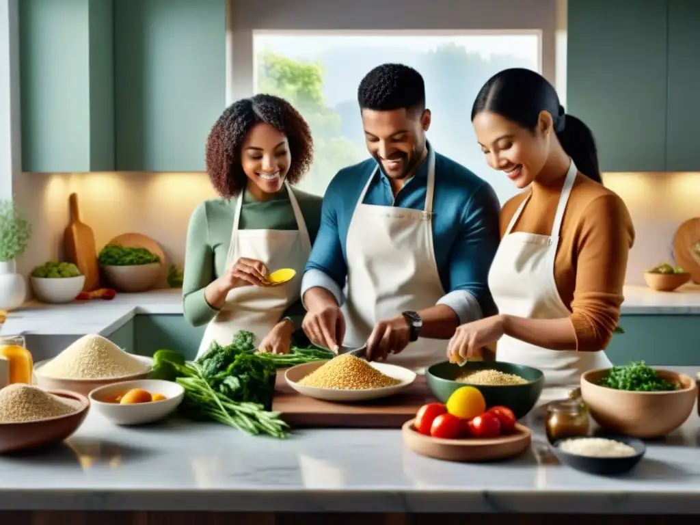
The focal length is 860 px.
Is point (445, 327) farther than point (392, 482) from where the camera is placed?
Yes

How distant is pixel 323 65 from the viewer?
14.8 feet

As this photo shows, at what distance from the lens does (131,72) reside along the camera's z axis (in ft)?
13.8

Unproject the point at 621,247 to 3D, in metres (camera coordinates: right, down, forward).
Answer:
(0.68, -0.04, 2.13)

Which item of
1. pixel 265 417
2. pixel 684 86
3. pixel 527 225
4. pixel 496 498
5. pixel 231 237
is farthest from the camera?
pixel 684 86

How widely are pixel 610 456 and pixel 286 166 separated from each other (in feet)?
5.32

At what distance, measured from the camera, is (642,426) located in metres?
1.75

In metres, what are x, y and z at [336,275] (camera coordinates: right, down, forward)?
(-0.04, 0.04, 2.81)

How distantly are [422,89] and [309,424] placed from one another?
1160mm

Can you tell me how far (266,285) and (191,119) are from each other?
172 cm

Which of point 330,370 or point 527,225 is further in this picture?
point 527,225

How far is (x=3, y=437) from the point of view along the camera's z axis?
1.65 metres

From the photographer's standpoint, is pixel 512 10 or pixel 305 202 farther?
pixel 512 10

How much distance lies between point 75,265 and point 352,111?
1.62 meters

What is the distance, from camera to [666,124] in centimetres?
412

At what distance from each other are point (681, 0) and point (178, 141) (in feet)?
8.20

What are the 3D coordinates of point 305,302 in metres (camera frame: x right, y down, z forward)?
(-0.14, 0.12, 2.66)

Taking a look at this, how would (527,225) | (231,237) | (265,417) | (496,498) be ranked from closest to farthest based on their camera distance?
(496,498) < (265,417) < (527,225) < (231,237)

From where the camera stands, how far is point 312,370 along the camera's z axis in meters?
2.19

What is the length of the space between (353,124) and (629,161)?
1.41 meters

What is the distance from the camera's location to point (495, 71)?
4465mm

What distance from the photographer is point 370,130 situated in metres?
2.57

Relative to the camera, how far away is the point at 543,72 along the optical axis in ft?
14.5
